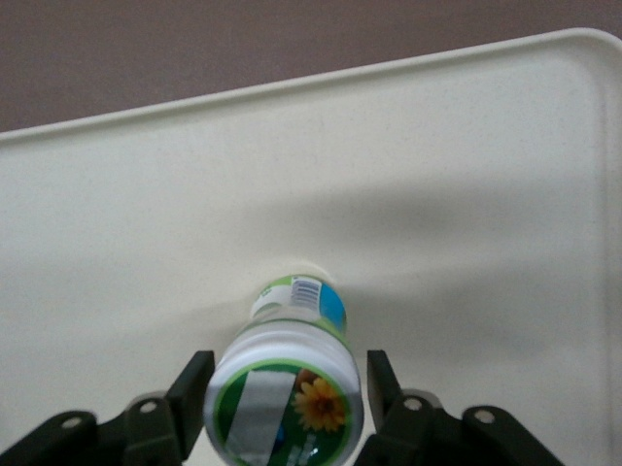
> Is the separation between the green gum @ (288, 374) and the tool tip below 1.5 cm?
nope
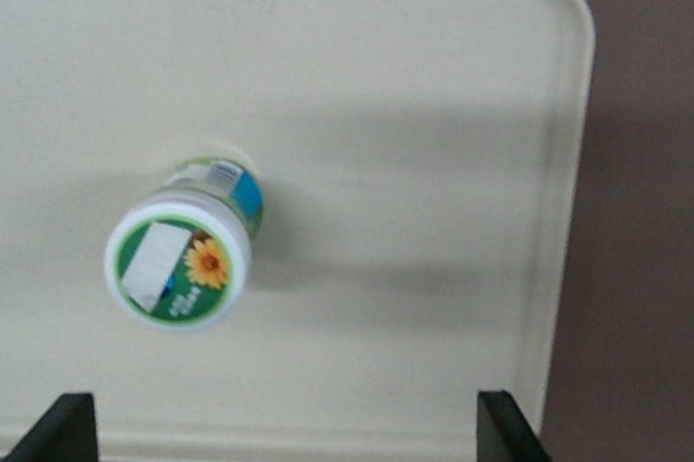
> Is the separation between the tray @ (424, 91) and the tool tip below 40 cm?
yep
